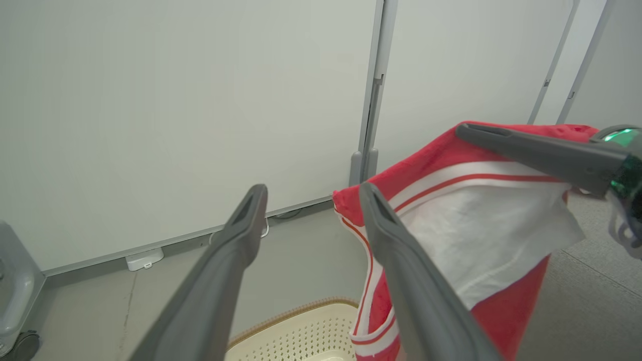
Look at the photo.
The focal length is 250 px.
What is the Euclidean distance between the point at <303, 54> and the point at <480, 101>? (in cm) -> Best guess: 88.7 cm.
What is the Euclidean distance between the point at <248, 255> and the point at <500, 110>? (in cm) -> Best guess: 148.3 cm.
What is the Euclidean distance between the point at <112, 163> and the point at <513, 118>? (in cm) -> Best guess: 169.9 cm.
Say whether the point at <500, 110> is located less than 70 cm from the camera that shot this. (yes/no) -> No
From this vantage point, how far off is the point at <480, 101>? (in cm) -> 109.1 cm.
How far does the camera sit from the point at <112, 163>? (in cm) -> It's about 55.0 cm away.
